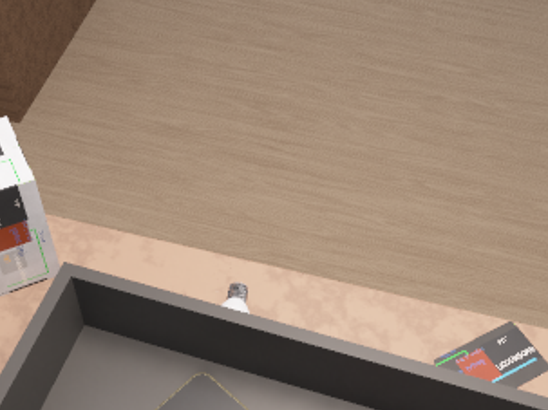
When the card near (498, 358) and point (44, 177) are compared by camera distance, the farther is point (44, 177).
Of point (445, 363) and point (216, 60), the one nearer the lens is point (445, 363).
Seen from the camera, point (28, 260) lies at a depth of 2.2ft.
